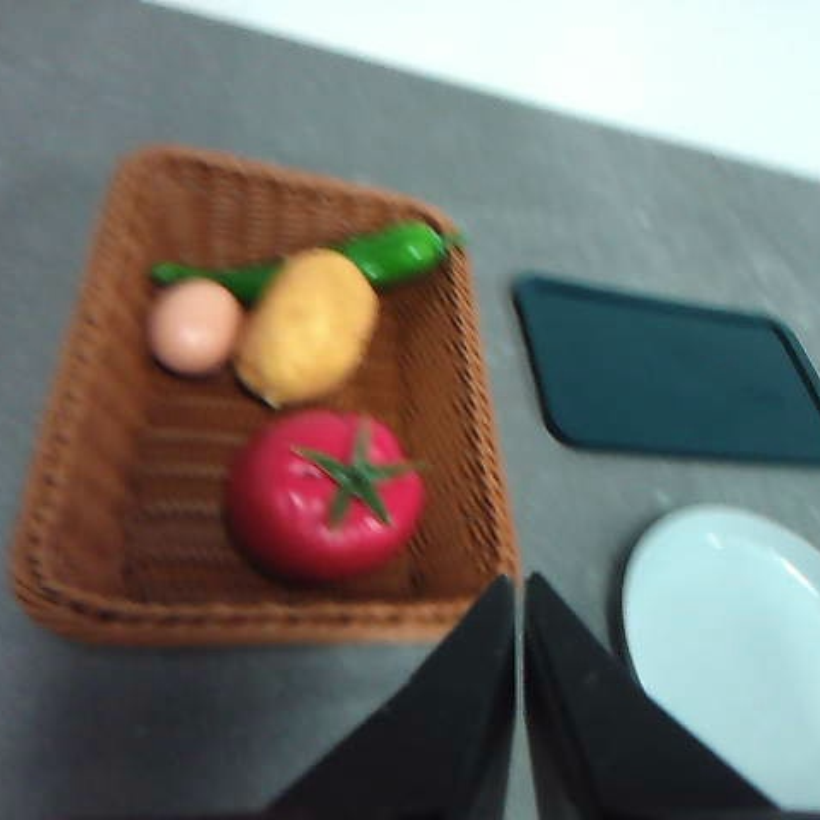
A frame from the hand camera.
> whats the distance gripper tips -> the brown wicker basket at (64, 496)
It's 25 cm.
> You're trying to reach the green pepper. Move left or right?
The answer is left.
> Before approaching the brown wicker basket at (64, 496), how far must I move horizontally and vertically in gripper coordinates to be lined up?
Move the gripper 17 cm to the left and 6 cm down.
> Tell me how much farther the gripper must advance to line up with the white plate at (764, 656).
Roughly 27 cm ahead of the tips.
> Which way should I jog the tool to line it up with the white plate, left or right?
From what I can see, right.
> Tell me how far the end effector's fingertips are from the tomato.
Around 22 cm to the tomato.
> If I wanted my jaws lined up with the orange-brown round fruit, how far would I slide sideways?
Something like 11 cm to the left.
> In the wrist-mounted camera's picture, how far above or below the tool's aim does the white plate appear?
Approximately 22 cm down.
